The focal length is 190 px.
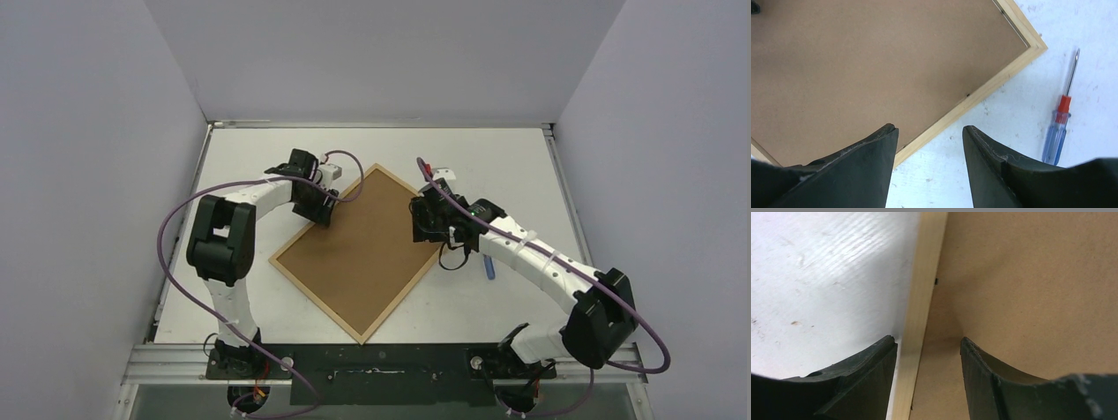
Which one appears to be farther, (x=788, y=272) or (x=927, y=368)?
(x=927, y=368)

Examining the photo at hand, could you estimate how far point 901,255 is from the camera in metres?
0.124

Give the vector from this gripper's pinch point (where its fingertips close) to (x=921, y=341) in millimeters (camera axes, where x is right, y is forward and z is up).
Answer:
(-5, 2, -2)

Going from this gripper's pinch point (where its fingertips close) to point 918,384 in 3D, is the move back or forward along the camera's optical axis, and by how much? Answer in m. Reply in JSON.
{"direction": "forward", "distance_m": 0.023}

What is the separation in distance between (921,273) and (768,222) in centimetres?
9.3

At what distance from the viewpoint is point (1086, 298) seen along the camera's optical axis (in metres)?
0.156

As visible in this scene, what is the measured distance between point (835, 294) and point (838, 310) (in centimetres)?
1.3

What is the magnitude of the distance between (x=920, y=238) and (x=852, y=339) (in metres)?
0.093

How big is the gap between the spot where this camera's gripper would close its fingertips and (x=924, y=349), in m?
0.012

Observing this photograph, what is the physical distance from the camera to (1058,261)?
5.45 inches

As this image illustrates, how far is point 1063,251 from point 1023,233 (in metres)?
0.035

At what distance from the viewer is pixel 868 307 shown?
0.138 metres

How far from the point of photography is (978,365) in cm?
8.7

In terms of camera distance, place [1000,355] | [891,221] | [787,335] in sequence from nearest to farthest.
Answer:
[891,221] < [787,335] < [1000,355]

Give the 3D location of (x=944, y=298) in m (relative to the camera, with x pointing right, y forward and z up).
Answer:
(0.008, 0.139, 0.015)

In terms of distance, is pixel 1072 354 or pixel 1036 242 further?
pixel 1072 354

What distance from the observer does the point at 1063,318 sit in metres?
0.162

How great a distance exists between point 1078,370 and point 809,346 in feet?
0.838

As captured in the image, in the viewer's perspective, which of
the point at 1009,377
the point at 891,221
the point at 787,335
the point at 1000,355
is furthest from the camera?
the point at 1000,355

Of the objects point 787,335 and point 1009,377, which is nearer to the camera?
point 1009,377

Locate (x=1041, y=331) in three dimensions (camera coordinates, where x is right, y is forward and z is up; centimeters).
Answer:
(9.6, 16.5, -1.1)

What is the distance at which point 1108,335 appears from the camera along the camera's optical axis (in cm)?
17.8

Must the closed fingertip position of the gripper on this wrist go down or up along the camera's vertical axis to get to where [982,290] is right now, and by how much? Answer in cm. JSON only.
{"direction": "up", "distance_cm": 3.7}

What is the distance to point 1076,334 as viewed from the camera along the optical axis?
173 mm

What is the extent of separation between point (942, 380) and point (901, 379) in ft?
0.122

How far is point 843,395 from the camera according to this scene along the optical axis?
0.210 feet

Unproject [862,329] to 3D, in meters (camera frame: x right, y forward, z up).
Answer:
(-0.055, 0.146, -0.008)
